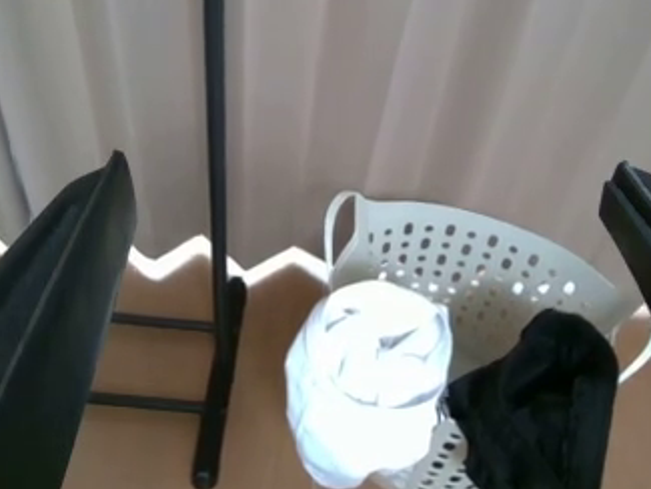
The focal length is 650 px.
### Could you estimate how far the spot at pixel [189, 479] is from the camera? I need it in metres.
1.044 metres.

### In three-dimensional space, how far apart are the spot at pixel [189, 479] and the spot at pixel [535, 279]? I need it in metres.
0.636 metres.

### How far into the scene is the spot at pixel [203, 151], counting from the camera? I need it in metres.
1.190 metres.

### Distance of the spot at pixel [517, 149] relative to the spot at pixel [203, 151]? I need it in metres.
0.554 metres.

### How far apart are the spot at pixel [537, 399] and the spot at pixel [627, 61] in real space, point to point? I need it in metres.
0.527 metres.

